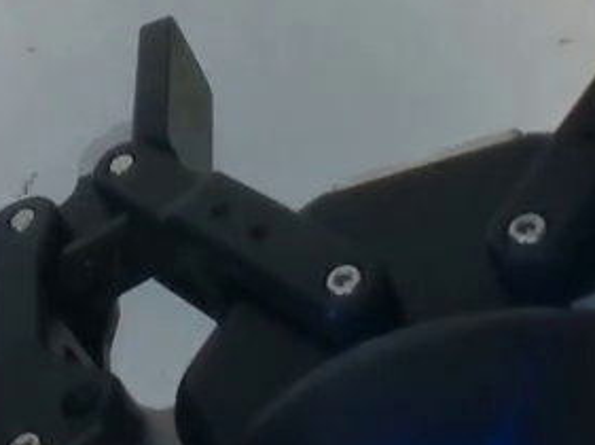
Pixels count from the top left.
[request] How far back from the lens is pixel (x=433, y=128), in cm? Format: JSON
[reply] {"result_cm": 50.2}
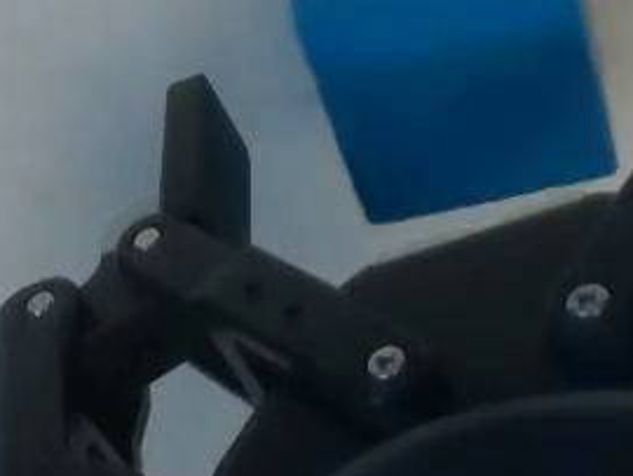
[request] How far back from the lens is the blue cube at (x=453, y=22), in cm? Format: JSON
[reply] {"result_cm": 24.3}
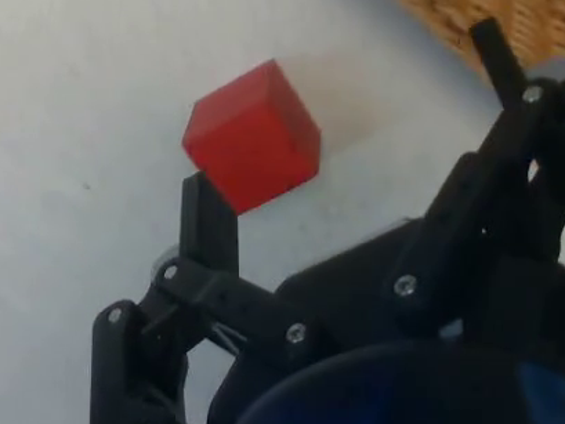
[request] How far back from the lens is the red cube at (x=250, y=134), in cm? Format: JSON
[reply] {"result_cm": 39.2}
